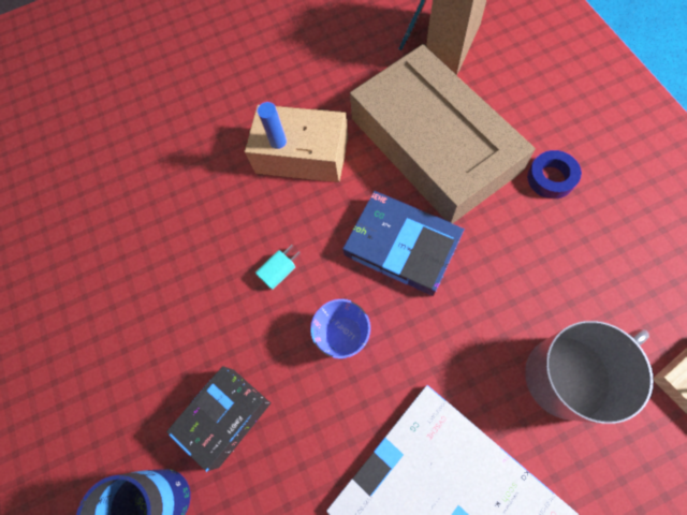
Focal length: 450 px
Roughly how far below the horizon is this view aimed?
70 degrees
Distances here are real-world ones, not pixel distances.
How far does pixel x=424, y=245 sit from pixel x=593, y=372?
22.0 centimeters
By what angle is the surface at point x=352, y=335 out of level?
0 degrees
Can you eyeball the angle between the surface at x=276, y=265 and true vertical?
90 degrees
